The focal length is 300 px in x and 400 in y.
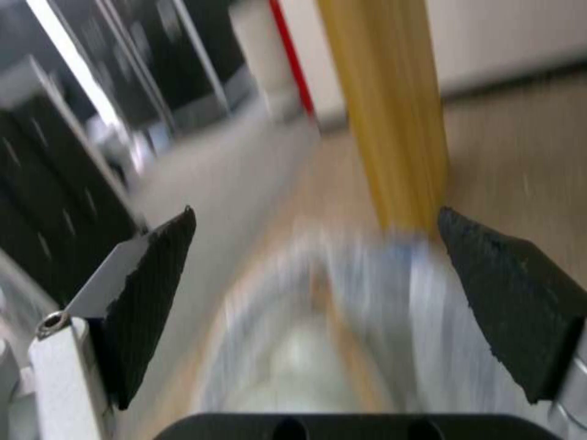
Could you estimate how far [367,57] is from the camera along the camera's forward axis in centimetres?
50.7

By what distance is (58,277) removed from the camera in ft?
4.032

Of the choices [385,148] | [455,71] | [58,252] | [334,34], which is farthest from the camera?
[58,252]

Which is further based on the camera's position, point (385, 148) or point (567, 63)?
point (567, 63)

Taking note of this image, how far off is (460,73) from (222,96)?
159.7 cm

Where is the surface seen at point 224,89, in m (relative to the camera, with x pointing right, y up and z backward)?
(-0.501, 0.701, -2.117)

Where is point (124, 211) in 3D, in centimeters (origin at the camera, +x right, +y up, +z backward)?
(-83.4, 3.1, -144.7)

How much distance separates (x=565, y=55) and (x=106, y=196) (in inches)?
68.96

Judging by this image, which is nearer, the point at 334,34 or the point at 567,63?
the point at 334,34

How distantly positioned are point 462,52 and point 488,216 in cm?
49.9

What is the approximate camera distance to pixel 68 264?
125.9 cm

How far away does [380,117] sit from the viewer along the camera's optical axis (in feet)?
1.802

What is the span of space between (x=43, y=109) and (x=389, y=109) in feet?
4.482

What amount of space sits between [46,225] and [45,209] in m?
0.049

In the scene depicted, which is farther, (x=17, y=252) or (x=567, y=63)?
(x=17, y=252)

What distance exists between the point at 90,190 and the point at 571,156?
1689mm

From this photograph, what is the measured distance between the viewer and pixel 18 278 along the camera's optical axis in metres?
1.137

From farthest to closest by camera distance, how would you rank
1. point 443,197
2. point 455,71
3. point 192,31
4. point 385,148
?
point 192,31 → point 455,71 → point 443,197 → point 385,148

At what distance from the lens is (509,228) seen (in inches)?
25.05

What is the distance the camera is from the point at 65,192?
125.7 centimetres

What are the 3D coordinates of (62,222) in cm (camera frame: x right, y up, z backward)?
(-98.7, -0.6, -124.7)

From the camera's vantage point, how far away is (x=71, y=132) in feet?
4.172

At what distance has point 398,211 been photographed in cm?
63.3
